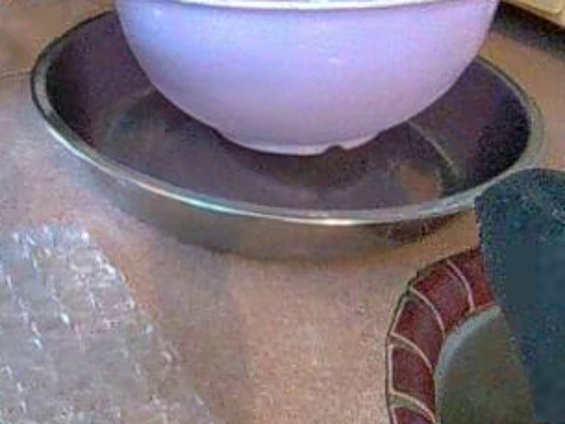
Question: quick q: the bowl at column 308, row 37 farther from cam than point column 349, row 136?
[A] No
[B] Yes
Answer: A

